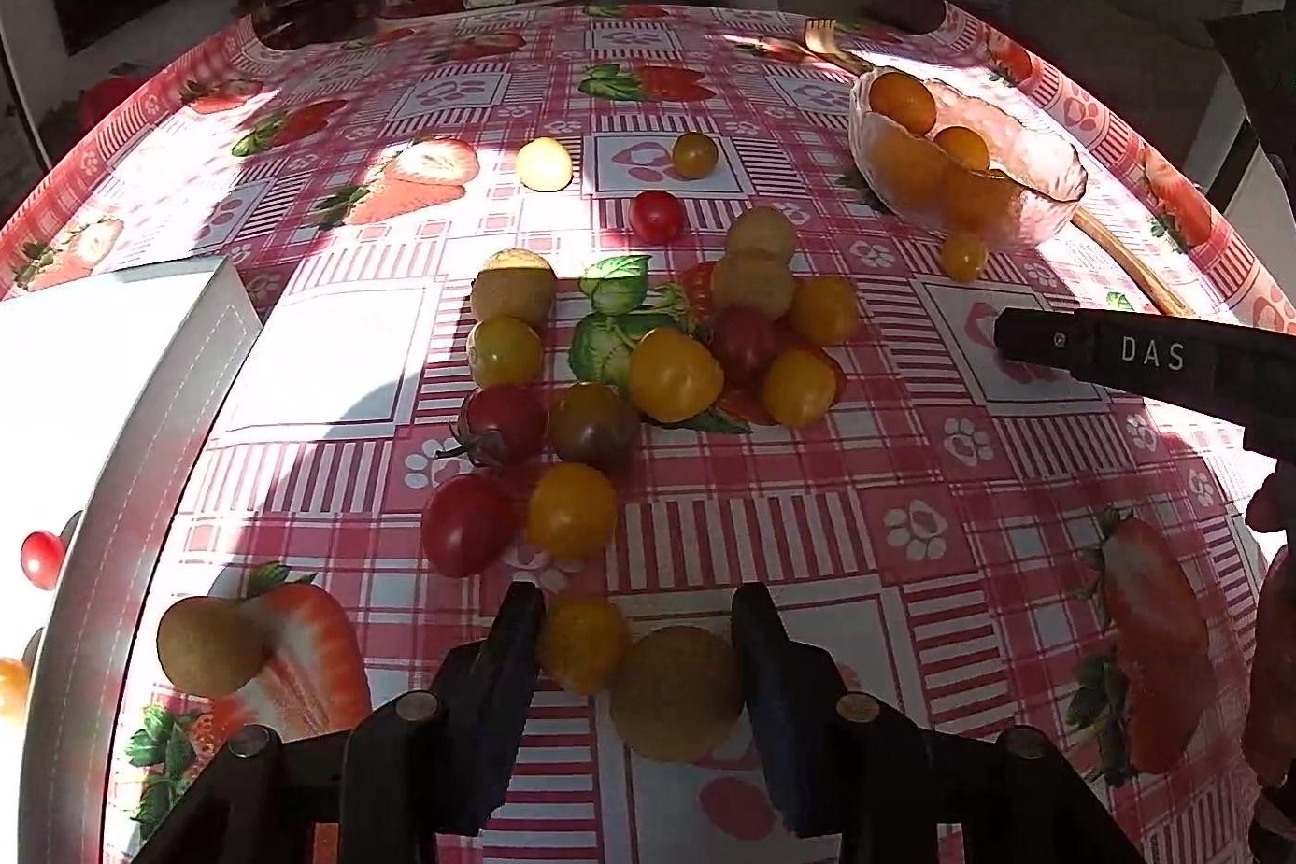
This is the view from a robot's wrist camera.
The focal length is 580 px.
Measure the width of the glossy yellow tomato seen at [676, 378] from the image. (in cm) 2.4
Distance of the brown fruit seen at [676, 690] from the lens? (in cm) 9.7
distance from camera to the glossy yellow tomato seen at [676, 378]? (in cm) 14.4
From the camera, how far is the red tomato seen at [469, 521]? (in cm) 12.1
